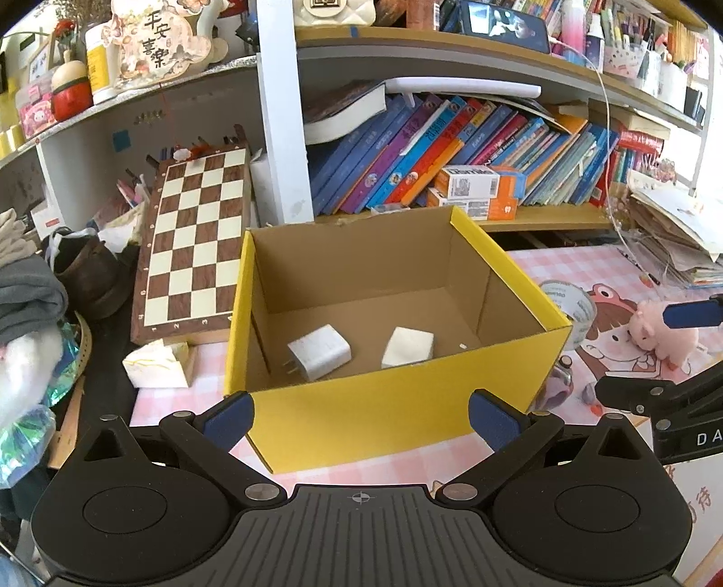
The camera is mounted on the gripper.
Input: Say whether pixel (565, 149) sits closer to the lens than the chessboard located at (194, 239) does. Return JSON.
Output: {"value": false}
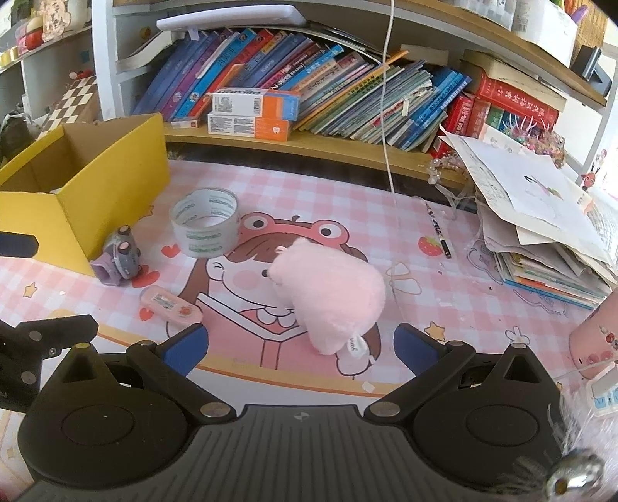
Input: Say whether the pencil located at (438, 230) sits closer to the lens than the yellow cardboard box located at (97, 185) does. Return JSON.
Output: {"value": false}
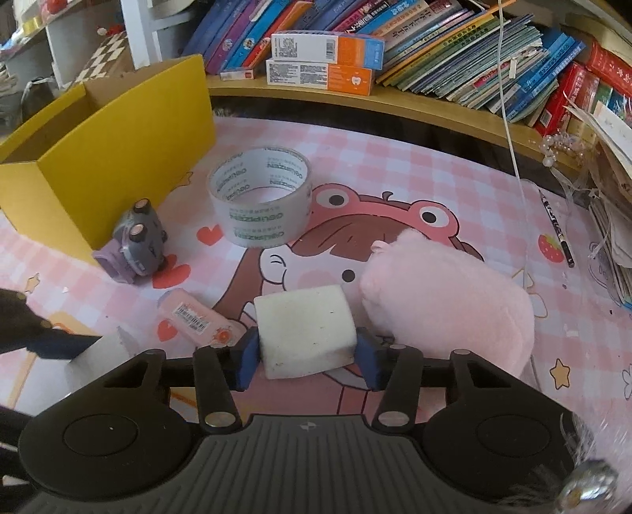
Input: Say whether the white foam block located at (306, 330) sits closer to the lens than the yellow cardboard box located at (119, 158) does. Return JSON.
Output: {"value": true}
